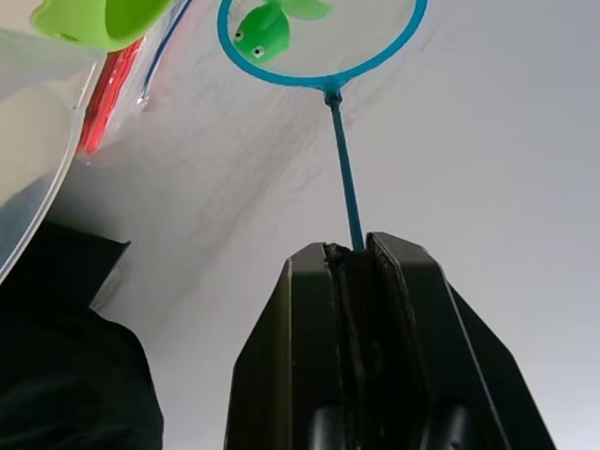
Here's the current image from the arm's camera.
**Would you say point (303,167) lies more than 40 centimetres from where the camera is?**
yes

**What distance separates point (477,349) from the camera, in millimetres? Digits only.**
64

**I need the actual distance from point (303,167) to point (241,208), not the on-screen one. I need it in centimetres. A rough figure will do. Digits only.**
14

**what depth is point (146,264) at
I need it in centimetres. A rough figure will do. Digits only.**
94

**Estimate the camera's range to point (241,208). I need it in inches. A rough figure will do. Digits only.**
33

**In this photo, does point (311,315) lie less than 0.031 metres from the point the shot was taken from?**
no

